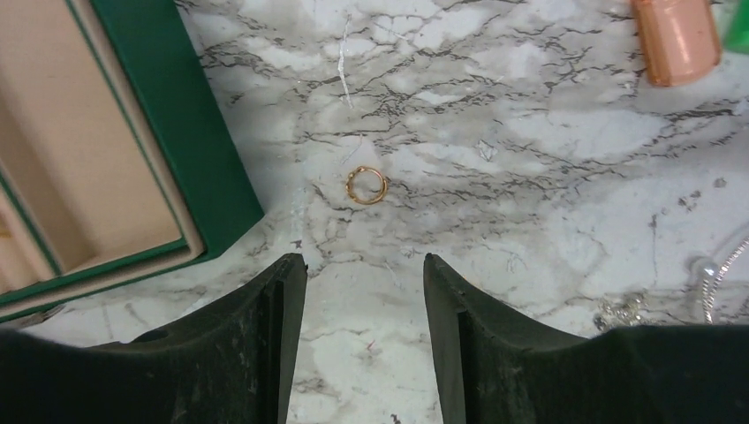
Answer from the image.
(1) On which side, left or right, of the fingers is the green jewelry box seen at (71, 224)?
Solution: left
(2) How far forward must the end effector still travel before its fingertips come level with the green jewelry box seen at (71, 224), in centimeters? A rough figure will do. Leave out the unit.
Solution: 3
